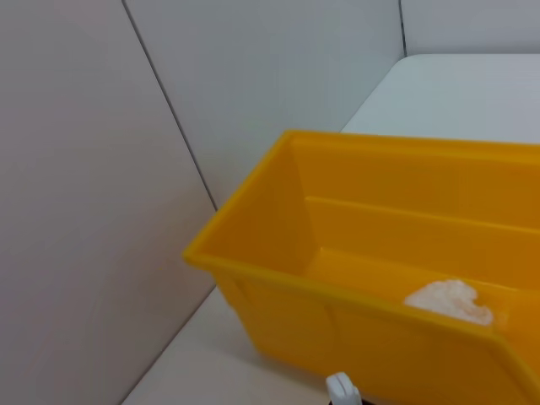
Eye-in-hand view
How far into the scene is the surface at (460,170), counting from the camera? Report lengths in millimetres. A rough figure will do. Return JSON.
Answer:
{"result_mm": 324}
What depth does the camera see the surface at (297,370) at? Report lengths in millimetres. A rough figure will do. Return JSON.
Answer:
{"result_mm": 369}
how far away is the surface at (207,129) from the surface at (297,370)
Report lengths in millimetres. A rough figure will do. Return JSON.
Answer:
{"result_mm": 198}
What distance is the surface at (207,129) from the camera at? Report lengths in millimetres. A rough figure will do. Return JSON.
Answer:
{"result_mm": 414}
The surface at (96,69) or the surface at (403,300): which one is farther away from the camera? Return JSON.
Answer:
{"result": "surface at (403,300)"}
